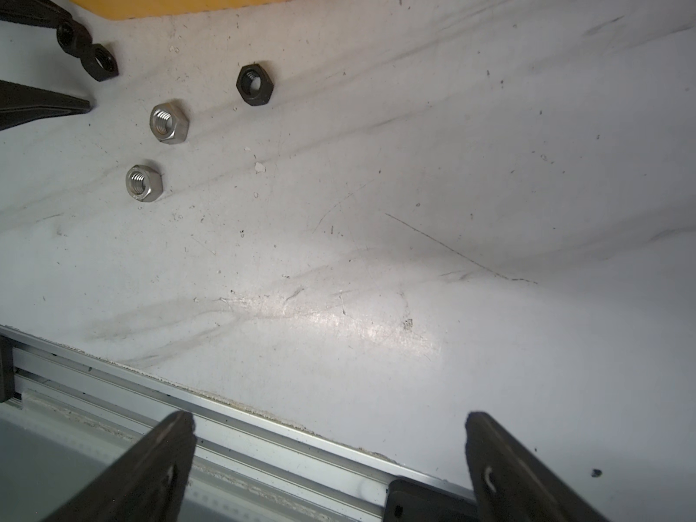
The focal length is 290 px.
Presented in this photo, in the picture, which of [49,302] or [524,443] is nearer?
[524,443]

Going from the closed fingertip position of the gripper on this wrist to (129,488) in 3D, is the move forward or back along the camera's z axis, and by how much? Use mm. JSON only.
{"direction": "back", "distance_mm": 32}

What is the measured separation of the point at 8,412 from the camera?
0.997ft

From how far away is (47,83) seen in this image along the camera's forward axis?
0.764 ft

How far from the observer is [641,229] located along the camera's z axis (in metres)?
0.170

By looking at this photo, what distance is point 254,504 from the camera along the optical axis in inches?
9.95

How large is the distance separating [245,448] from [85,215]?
0.237 metres

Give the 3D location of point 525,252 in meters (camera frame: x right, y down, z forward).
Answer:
(0.106, -0.005, 0.183)

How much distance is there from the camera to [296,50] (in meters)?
0.191

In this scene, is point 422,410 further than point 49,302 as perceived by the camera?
No

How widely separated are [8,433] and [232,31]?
468 mm

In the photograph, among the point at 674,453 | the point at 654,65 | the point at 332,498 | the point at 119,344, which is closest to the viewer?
the point at 654,65

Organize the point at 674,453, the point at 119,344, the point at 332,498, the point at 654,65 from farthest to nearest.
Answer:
the point at 119,344 → the point at 332,498 → the point at 674,453 → the point at 654,65

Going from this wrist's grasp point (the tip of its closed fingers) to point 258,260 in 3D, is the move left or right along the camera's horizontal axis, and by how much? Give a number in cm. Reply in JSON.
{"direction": "left", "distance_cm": 6.3}

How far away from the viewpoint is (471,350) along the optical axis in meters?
0.197

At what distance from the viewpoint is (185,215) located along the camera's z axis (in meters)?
0.225

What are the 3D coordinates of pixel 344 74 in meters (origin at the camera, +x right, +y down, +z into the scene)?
(-0.003, -0.112, 0.187)

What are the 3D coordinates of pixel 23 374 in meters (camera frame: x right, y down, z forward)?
(-0.359, 0.117, 0.299)

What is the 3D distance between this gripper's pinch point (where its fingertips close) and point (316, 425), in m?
0.153

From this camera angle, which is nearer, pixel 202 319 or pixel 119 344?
pixel 202 319

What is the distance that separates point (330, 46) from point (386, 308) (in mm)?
164

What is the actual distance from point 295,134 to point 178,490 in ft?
0.609

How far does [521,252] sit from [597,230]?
0.039 meters

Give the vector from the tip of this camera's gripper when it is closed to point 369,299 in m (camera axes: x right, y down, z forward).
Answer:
(0.020, -0.026, 0.111)

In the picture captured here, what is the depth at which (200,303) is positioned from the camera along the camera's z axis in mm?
234

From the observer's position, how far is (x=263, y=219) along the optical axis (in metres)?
0.213

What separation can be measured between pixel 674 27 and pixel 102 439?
0.511 meters
